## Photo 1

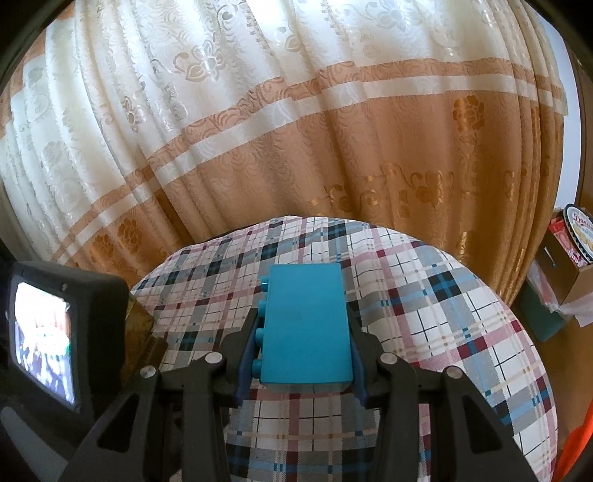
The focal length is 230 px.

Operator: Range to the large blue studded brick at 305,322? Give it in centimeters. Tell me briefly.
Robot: I'd say 9.8cm.
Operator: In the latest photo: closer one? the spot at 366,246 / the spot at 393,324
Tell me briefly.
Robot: Looks like the spot at 393,324.
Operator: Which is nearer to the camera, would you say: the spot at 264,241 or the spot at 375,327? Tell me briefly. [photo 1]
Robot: The spot at 375,327 is closer to the camera.
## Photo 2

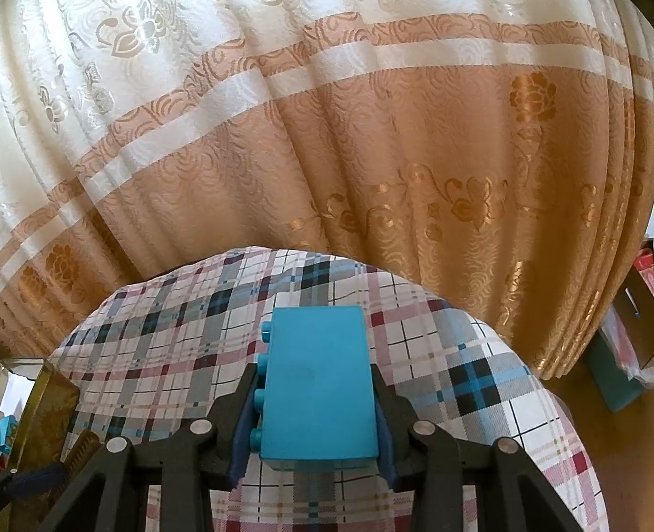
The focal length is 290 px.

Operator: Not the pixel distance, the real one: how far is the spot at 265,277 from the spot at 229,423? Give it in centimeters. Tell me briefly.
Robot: 15.7cm or so.
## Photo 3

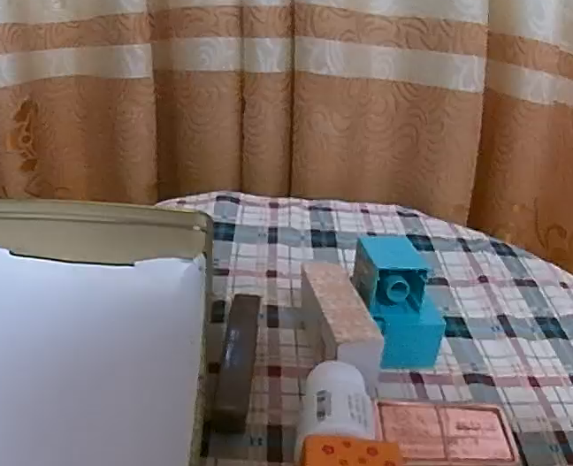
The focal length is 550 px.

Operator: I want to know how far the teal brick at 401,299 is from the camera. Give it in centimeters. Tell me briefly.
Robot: The depth is 29.5cm.
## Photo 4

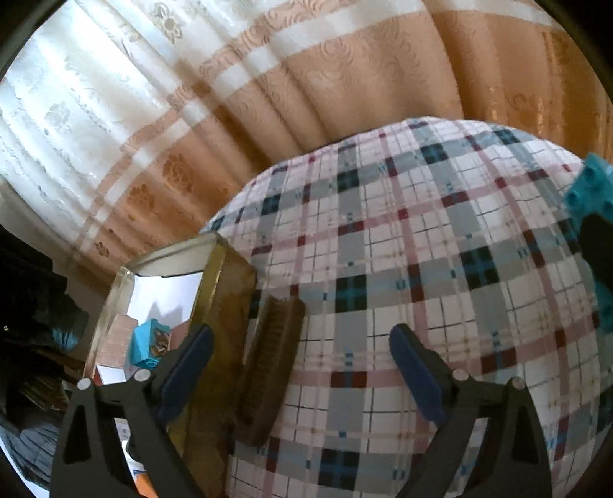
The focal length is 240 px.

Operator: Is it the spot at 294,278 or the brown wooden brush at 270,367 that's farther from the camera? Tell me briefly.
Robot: The spot at 294,278 sits farther back.
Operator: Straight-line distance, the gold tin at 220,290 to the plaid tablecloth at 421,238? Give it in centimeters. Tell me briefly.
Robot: About 14.0cm, straight-line.
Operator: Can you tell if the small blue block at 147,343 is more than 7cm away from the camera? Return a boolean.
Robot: True
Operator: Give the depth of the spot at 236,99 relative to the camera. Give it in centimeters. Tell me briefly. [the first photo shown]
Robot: Roughly 26.5cm.
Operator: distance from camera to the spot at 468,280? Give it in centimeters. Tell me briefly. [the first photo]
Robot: I'd estimate 14.0cm.
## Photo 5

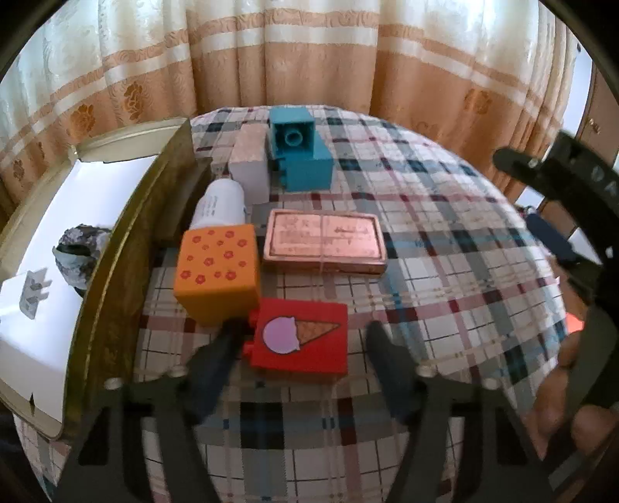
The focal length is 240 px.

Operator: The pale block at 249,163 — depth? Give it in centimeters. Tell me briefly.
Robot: I'd estimate 15.3cm.
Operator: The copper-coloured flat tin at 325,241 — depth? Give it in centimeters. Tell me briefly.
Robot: I'd say 14.1cm.
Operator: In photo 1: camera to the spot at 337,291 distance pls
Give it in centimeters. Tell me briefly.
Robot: Roughly 10.8cm from the viewpoint.
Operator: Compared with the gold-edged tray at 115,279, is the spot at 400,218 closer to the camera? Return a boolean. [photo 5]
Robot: False
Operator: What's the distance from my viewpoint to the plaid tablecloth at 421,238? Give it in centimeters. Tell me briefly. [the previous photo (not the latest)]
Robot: It's roughly 13.7cm from the lens.
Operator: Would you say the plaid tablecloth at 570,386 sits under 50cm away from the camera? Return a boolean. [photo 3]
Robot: True
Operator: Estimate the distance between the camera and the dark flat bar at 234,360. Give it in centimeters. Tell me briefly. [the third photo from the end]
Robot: I'd estimate 26.4cm.
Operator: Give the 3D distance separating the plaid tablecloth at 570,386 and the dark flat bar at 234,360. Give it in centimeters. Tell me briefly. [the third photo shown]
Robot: The distance is about 21.7cm.
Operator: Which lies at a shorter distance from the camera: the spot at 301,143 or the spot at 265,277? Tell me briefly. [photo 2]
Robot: It's the spot at 265,277.
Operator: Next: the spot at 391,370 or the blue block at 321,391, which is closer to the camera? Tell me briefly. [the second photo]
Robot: The blue block at 321,391 is the nearer one.
